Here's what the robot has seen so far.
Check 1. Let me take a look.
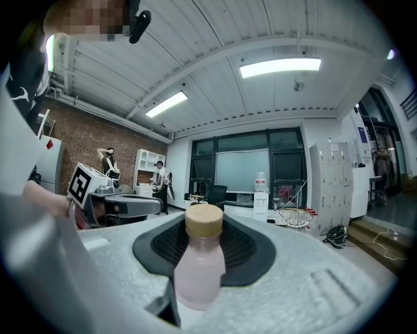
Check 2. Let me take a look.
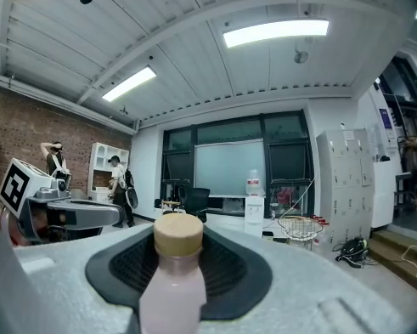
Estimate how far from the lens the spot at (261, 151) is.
I'd estimate 2.75 metres.

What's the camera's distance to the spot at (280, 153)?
Roughly 2.59 metres.

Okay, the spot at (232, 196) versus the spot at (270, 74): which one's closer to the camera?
The spot at (270, 74) is closest.

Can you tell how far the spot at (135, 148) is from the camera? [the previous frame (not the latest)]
The depth is 2.77 metres.

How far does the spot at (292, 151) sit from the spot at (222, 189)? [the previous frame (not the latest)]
2.07 metres or so.

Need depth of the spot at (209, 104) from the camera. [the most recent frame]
It's roughly 2.77 metres from the lens.

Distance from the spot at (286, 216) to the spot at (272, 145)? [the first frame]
Estimated: 1.83 metres.

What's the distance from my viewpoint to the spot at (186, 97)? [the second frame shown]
It's roughly 2.57 metres from the lens.

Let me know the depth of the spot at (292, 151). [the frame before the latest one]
2.09 metres, roughly.

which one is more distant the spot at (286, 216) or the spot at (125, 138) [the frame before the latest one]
The spot at (125, 138) lies farther out.

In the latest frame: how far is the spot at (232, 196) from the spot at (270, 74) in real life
Just about 2.46 metres.

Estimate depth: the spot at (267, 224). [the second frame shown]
2.25 metres, roughly.

